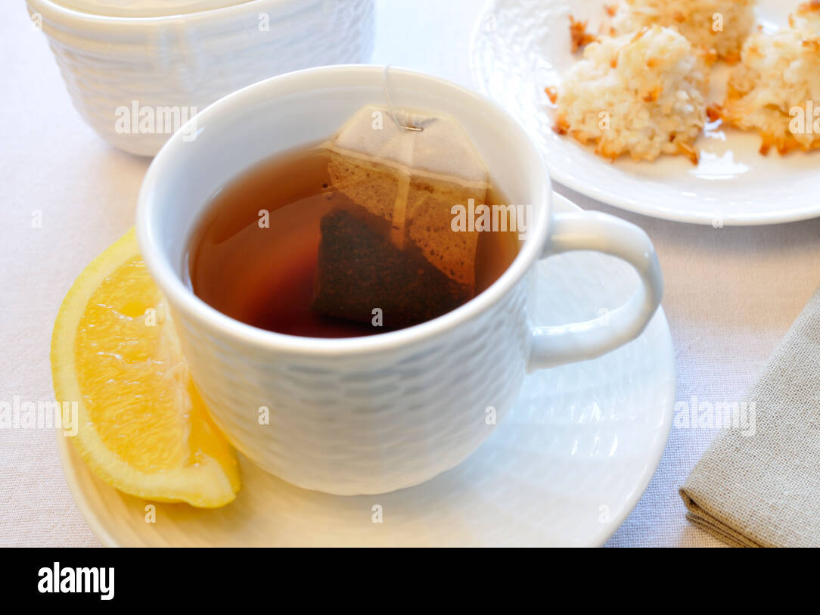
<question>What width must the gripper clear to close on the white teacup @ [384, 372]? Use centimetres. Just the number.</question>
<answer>9.1</answer>
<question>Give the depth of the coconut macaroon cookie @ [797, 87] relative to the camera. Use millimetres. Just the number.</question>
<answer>389</answer>
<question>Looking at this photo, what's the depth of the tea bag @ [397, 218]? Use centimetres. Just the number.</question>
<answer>29.5</answer>
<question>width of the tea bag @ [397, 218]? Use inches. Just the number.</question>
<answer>1.4</answer>
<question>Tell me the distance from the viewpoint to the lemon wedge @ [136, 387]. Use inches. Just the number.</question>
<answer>10.8</answer>
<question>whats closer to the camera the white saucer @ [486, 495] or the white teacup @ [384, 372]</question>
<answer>white teacup</answer>
